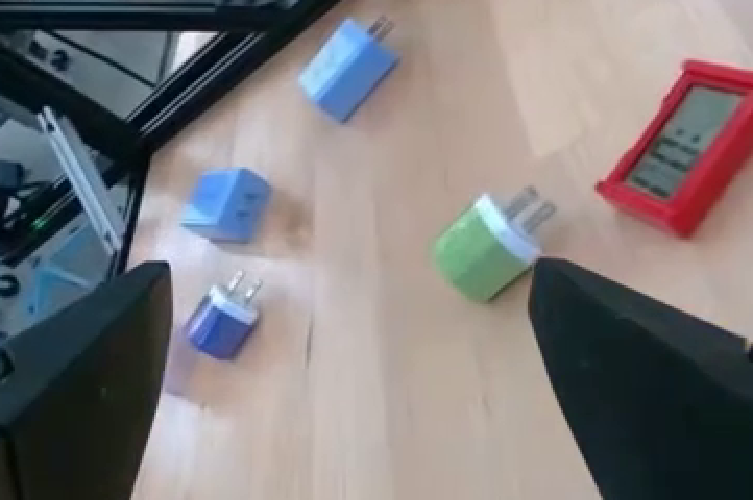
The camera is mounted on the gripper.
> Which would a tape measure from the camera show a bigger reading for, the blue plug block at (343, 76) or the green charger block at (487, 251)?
The blue plug block.
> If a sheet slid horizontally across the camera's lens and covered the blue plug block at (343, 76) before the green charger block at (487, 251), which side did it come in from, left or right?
Left.
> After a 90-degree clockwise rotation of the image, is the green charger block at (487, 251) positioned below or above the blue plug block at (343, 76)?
Below.
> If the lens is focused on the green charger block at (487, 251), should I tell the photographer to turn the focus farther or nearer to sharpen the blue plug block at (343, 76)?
Farther.
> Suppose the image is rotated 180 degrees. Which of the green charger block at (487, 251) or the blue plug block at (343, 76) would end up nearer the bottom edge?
The blue plug block.
